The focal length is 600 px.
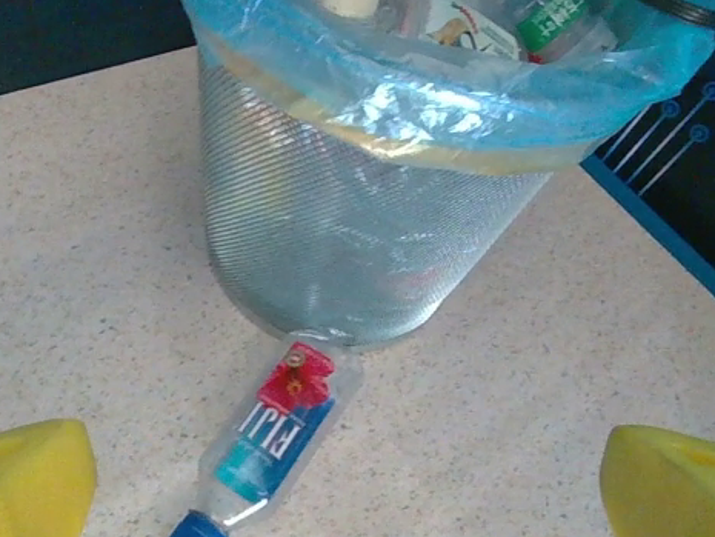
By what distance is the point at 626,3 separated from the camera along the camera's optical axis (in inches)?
13.20

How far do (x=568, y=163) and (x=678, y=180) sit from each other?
1.360ft

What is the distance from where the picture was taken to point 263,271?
39.4cm

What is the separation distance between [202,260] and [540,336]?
0.960 ft

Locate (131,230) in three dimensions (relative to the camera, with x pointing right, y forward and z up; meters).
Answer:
(-0.185, 0.481, 0.031)

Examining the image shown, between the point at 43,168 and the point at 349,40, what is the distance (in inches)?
14.95

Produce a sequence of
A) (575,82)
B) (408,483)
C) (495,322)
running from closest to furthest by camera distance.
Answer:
(575,82) → (408,483) → (495,322)

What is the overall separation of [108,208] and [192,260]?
0.280ft

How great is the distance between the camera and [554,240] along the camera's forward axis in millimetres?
586

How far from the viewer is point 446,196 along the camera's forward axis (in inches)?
11.46

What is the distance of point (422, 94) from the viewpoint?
0.726 ft

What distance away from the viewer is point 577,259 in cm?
57.9

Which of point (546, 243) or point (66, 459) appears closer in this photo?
point (66, 459)

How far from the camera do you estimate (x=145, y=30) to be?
563mm

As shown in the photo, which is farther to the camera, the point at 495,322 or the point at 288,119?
the point at 495,322

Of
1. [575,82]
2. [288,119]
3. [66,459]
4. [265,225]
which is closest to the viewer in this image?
[66,459]

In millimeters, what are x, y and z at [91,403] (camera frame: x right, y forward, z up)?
(-181, 404, -92)

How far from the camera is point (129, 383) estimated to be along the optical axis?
1.368 feet

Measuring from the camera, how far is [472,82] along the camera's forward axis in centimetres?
22.0

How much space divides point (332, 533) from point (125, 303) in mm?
221

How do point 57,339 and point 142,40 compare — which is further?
point 142,40

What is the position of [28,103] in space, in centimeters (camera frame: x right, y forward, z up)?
(-29.9, 52.3, 14.9)

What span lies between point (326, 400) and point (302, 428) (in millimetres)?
44
